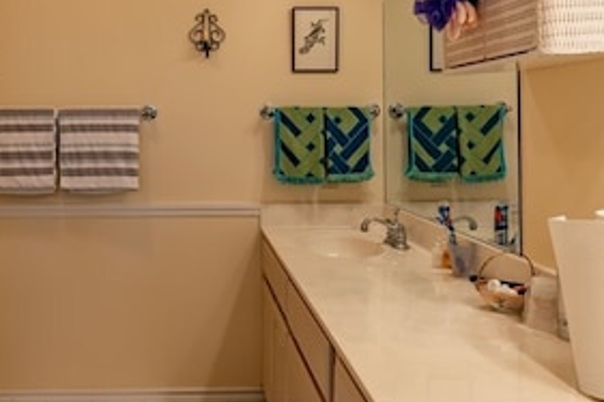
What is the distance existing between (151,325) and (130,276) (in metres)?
0.24

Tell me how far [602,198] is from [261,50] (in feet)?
5.78

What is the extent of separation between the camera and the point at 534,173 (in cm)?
191

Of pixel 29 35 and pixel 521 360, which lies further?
pixel 29 35

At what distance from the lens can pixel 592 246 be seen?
121 centimetres

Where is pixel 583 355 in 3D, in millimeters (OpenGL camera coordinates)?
(460, -249, -1255)

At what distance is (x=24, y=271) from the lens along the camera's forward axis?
294 cm

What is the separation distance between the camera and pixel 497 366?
140 centimetres

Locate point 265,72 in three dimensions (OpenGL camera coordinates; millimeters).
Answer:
(-169, 582, -3016)

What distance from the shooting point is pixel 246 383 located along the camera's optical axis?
317 cm

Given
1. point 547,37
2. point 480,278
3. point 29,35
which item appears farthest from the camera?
point 29,35

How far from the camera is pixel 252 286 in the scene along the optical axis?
313cm

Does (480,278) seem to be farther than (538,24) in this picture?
Yes

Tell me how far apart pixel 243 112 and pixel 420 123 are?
2.61 ft

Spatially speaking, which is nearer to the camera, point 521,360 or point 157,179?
point 521,360

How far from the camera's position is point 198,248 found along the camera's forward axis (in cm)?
306

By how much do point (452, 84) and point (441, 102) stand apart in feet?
0.36

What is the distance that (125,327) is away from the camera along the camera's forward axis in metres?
3.05

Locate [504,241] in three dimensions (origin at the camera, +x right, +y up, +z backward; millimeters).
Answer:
(561, -105, -2063)

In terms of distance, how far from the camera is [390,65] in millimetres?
3019

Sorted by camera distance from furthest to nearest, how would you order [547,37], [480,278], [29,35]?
[29,35] → [480,278] → [547,37]

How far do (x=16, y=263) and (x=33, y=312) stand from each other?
23cm

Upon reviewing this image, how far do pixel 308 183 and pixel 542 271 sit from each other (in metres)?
1.39
